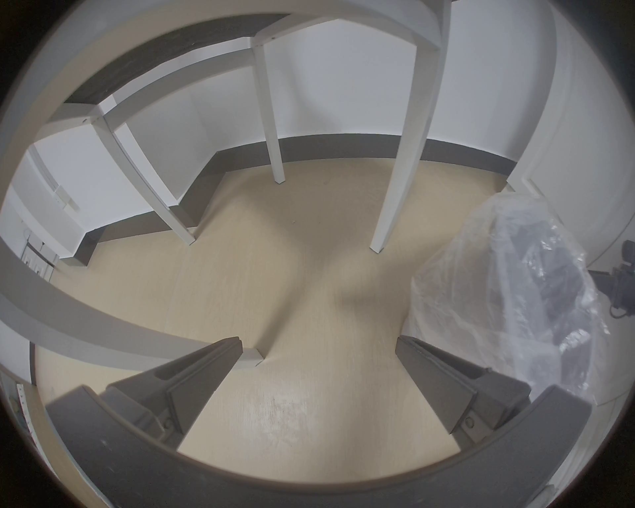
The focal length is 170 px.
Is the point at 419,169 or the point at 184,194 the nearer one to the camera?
the point at 184,194

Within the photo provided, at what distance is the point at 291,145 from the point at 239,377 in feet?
2.18

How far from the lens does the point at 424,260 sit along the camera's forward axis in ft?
1.14

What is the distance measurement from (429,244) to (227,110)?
0.71 metres

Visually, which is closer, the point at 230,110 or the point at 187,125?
the point at 187,125

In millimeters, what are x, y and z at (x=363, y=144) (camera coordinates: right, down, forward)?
(164, -389, 531)

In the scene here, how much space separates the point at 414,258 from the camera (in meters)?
0.35

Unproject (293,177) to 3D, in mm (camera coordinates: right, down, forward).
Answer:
(-77, -249, 528)

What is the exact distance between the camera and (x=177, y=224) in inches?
13.93

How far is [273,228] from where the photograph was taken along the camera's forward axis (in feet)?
1.38

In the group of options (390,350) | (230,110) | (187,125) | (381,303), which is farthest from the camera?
(230,110)

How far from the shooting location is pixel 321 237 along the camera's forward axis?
0.39 m

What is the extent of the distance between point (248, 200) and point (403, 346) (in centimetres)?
52.6

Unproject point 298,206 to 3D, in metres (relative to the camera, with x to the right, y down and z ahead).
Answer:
(-0.050, -0.128, 0.454)

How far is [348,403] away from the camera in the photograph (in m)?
0.22

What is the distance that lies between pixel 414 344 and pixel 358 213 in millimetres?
386

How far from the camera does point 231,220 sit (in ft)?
1.48

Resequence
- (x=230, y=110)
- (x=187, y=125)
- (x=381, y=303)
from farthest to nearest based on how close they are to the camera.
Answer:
1. (x=230, y=110)
2. (x=187, y=125)
3. (x=381, y=303)

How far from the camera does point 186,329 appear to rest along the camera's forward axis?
298 millimetres

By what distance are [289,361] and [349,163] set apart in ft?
1.99

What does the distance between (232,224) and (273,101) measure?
39.5 centimetres

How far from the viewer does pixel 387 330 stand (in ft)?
0.92

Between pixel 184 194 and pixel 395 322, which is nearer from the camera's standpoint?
pixel 395 322
